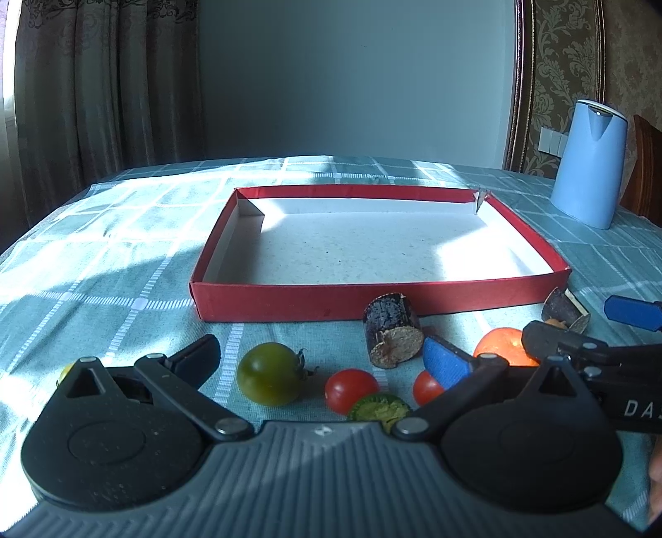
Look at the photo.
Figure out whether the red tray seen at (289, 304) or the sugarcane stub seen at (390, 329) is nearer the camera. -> The sugarcane stub is in front.
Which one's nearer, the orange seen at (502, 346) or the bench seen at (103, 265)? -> The orange, I think.
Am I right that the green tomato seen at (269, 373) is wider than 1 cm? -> yes
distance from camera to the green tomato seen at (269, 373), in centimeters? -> Somewhere near 14.2 cm.
